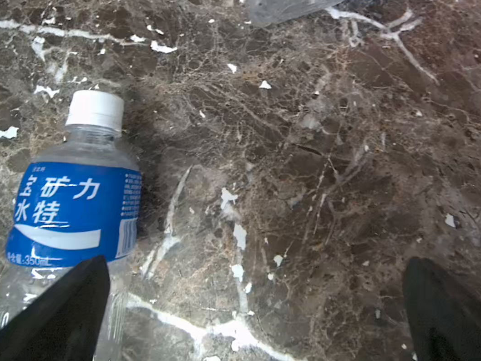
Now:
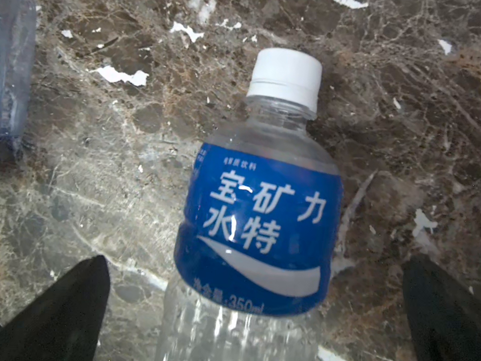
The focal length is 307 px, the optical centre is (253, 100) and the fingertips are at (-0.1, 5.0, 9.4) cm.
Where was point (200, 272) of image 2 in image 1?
[10, 247]
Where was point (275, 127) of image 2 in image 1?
[85, 144]
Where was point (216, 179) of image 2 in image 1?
[25, 183]
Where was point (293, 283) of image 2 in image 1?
[74, 240]
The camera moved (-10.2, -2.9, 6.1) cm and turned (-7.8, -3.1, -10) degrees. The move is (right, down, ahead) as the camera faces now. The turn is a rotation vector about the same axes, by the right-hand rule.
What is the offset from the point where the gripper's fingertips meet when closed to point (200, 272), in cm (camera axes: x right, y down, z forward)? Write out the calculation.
In image 1: (10, 247)
Lens distortion: small
Corrected for the turn = (10, 247) rotated by (7.8, 3.1, 10) degrees = (29, 156)
Parallax in x = 29 - 200 = -171 px
Pixels from centre = 29 - 253 = -224 px
Depth = (focal length · move right - pixels from centre · move ahead) / parallax = (307 · (-10.2) - (-224) · 6.1) / (-171) = (-3131.4 - (-1366.4)) / (-171) = -1765 / (-171) = 10.3 cm
Right of the camera ≈ -1.8 cm
Down from the camera ≈ 5.4 cm
From the fingertips = (right, down, depth) - fingertips = (-1.8, 5.4, 10.3) - (-0.1, 5.0, 9.4) = (-1.7, 0.4, 0.9) cm
If I closed now, would that point be between the fingertips? maybe
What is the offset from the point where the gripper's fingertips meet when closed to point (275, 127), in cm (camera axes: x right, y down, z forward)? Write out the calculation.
In image 1: (85, 144)
Lens distortion: small
Corrected for the turn = (85, 144) rotated by (7.8, 3.1, 10) degrees = (105, 74)
Parallax in x = 105 - 275 = -170 px
Pixels from centre = 105 - 253 = -148 px
Depth = (focal length · move right - pixels from centre · move ahead) / parallax = (307 · (-10.2) - (-148) · 6.1) / (-170) = (-3131.4 - (-902.8)) / (-170) = -2228.6 / (-170) = 13.1 cm
Right of the camera = (x - centre x) · depth / focal length = (275 - 253) · 13.1 / 307 = 0.9 cm
Down from the camera = (y - centre y) · depth / focal length = (127 - 100) · 13.1 / 307 = 1.2 cm
From the fingertips = (right, down, depth) - fingertips = (0.9, 1.2, 13.1) - (-0.1, 5.0, 9.4) = (1.0, -3.8, 3.7) cm
If I closed now, would that point be between the fingertips? no
